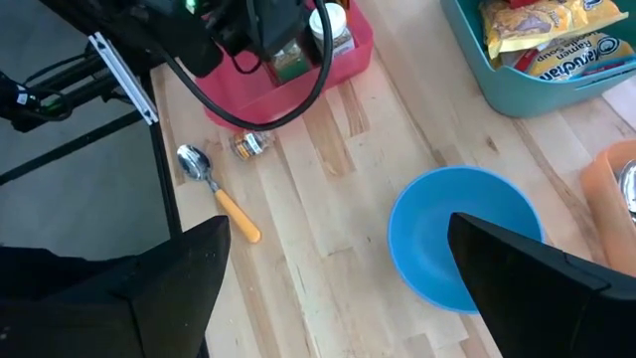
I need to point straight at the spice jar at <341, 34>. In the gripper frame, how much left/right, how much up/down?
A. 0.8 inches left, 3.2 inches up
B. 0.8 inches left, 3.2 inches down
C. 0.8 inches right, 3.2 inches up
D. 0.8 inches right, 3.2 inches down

C.

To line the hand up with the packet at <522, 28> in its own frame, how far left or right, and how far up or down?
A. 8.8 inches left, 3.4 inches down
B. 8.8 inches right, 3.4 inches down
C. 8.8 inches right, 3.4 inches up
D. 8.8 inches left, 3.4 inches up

C.

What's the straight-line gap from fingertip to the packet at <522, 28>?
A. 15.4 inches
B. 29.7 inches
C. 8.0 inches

A.

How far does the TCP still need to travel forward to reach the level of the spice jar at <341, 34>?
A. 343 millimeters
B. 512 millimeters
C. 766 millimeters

A.

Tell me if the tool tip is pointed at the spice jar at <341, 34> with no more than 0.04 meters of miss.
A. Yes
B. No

B.

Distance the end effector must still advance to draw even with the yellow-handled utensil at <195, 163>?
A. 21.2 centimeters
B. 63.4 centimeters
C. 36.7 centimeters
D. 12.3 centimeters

C.

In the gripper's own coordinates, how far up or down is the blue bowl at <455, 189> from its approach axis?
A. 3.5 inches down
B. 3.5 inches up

A.

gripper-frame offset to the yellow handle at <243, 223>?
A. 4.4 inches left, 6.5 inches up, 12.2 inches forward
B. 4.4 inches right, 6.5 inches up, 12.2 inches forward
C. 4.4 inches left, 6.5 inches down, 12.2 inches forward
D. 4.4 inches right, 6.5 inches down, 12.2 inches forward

C.

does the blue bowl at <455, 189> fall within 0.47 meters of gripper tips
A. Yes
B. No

A.

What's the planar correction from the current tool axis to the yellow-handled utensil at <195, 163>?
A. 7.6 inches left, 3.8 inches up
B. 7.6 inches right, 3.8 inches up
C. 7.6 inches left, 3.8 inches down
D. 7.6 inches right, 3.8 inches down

C.

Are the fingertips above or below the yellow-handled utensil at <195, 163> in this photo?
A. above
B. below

B.

